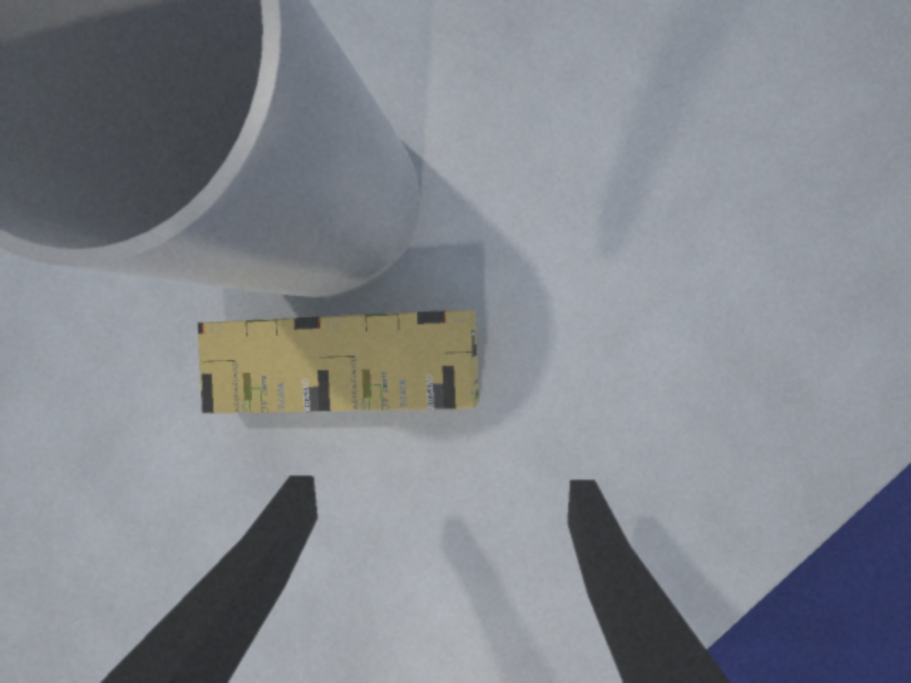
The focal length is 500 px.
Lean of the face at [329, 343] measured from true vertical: 90°
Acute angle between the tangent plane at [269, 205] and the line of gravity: 0°
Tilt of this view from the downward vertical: 9°
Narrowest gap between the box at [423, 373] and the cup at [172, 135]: 0.9 centimeters
